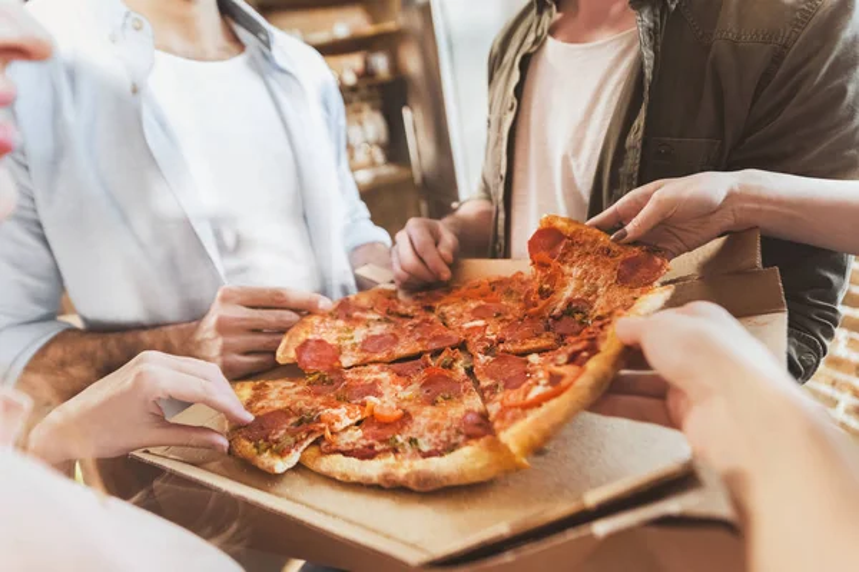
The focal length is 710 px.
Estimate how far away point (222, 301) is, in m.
0.932
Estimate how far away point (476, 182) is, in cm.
116.9
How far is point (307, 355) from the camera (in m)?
0.995
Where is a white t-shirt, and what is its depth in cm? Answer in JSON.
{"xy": [241, 169], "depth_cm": 94.2}
